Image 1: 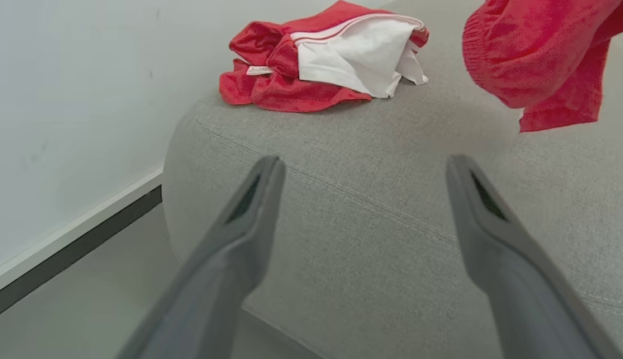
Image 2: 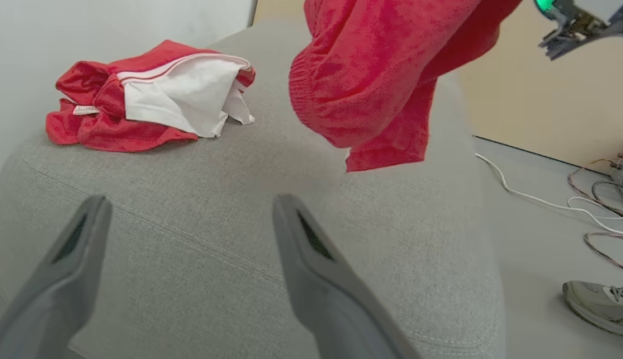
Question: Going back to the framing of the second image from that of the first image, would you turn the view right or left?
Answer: right

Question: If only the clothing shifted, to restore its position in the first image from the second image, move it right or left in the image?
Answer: right

